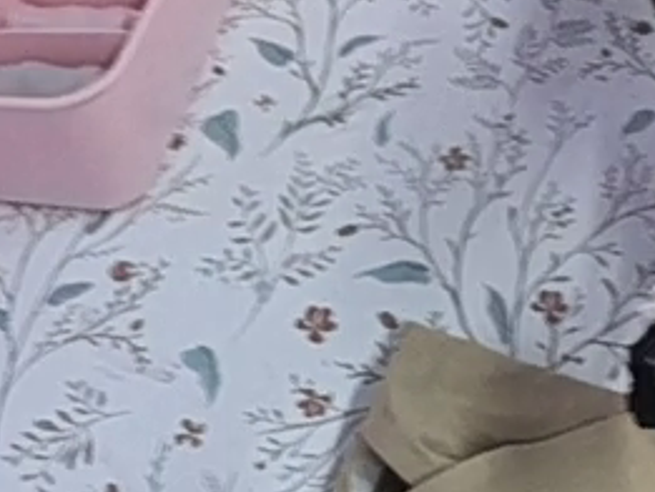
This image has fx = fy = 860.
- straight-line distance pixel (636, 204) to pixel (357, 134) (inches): 5
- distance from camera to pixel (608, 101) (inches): 16
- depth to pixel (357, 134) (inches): 16
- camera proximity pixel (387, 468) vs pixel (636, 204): pixel (387, 468)
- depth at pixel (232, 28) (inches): 18
